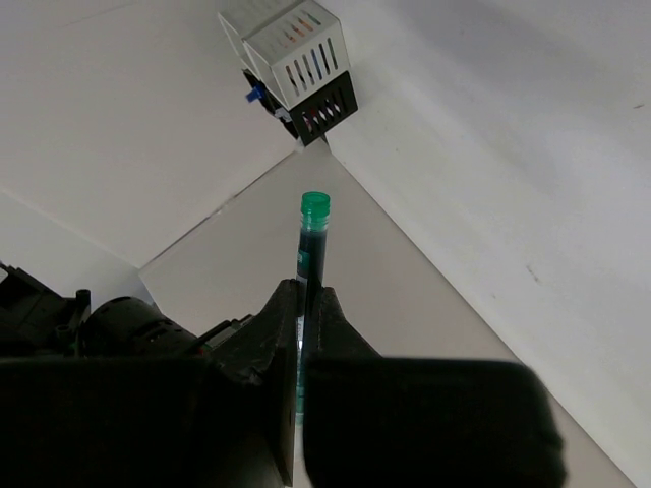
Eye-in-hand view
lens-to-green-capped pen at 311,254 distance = 13.4 centimeters.
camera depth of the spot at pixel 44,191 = 69.4 centimeters.
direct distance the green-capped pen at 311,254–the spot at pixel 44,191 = 75.0 centimeters.
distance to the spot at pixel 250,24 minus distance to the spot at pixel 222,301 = -36.0 centimeters.
